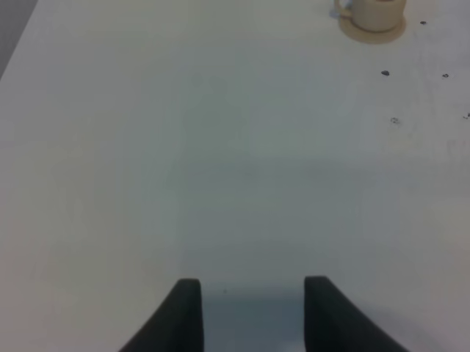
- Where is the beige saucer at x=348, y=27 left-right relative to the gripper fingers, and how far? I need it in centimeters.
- Right: 12.0 cm
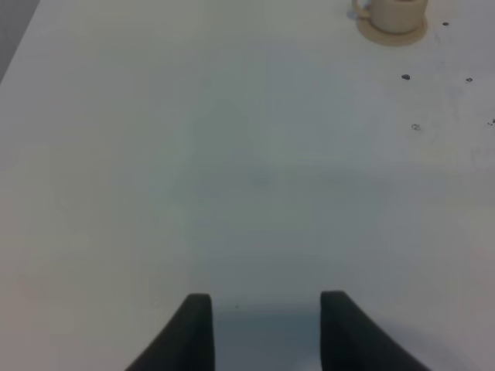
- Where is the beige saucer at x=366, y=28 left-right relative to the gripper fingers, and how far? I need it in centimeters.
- Right: 12.0 cm
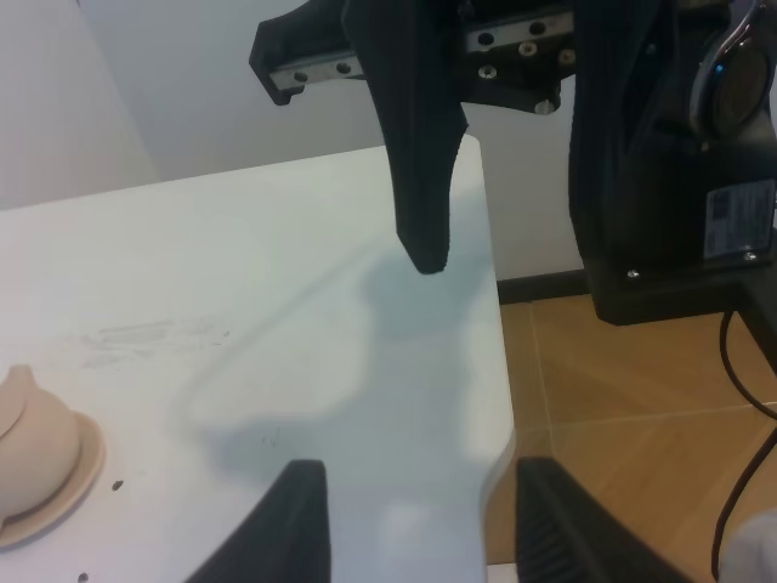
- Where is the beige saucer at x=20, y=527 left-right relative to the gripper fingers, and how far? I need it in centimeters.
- Left: 20.8 cm
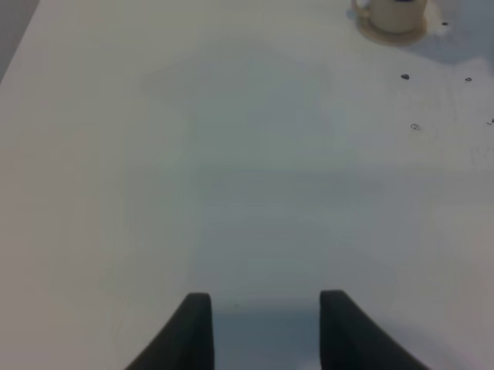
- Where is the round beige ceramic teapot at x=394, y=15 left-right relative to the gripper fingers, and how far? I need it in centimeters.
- Right: 14.2 cm
